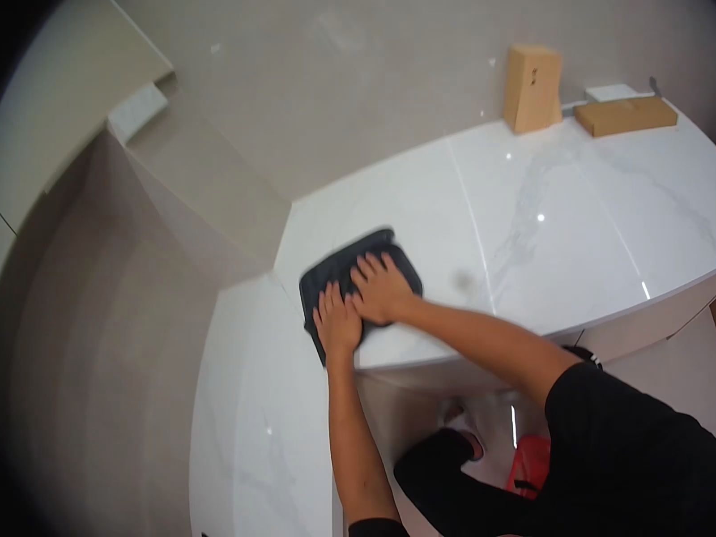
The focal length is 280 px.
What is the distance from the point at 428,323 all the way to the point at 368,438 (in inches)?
7.86

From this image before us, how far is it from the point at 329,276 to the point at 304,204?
0.366 metres

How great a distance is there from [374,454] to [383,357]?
0.168 metres

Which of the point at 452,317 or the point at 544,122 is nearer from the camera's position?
the point at 452,317

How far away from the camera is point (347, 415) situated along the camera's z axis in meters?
0.379

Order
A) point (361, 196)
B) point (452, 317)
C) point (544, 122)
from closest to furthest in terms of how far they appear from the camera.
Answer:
point (452, 317)
point (544, 122)
point (361, 196)

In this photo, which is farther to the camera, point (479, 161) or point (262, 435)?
point (479, 161)

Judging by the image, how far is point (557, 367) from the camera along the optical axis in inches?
8.47

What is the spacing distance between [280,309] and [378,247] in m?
0.291

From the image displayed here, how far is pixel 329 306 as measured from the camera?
558 mm

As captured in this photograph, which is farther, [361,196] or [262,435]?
[361,196]

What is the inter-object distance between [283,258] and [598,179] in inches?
32.06

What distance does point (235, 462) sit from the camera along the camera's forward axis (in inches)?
19.41

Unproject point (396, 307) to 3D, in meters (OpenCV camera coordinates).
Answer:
(0.061, 0.063, 0.438)

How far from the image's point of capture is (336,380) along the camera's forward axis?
422 mm

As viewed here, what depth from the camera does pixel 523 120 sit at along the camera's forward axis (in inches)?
19.93

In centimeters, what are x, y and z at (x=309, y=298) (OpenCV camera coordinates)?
(-11.3, 6.9, 62.6)

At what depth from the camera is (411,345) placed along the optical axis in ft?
1.439

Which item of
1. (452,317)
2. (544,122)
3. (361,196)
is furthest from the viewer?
(361,196)

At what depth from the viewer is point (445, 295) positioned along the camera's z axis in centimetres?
45.1

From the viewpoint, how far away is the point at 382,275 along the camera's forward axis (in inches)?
20.74

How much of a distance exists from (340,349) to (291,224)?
525mm

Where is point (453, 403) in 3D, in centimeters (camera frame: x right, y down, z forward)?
(38.0, 55.7, 98.3)
